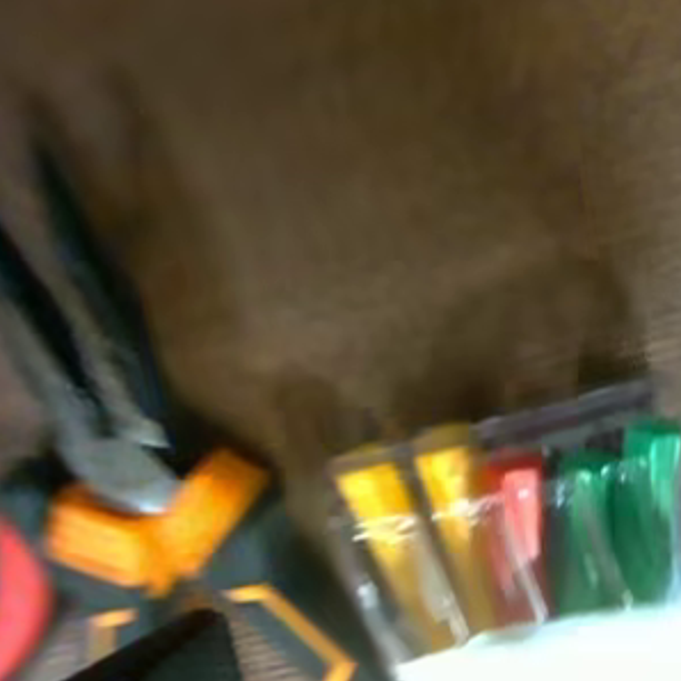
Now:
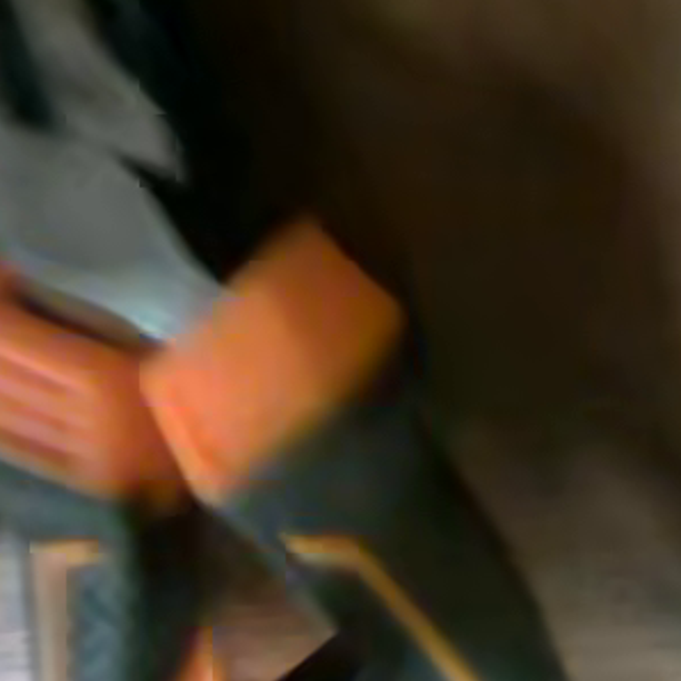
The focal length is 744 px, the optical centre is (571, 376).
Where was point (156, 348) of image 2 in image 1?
[158, 516]
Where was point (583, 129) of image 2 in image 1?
[347, 402]
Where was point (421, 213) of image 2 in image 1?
[279, 442]
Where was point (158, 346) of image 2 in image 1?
[159, 515]
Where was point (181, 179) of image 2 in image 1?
[166, 446]
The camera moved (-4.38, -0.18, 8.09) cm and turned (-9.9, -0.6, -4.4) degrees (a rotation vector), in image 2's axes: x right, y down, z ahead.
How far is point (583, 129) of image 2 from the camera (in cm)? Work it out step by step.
Same point in image 1: (347, 402)
Lens distortion: small
Without the rotation = (347, 402) rotated by (9.9, 0.6, 4.4) degrees = (357, 256)
Disparity in x = 357 - 583 = -226 px
Pixels from centre = 357 - 571 = -214 px
Depth = (focal length * move right - pixels from centre * move ahead) / disparity = (744 * (-4.38) - (-214) * 8.09) / (-226) = (-3258.72 - (-1731.26)) / (-226) = -1527.46 / (-226) = 6.8 cm
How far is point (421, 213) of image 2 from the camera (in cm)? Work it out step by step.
Same point in image 1: (279, 442)
Lens distortion: small
Without the rotation = (279, 442) rotated by (9.9, 0.6, 4.4) degrees = (288, 291)
Disparity in x = 288 - 421 = -133 px
Pixels from centre = 288 - 571 = -283 px
Depth = (focal length * move right - pixels from centre * move ahead) / disparity = (744 * (-4.38) - (-283) * 8.09) / (-133) = (-3258.72 - (-2289.47)) / (-133) = -969.25 / (-133) = 7.3 cm
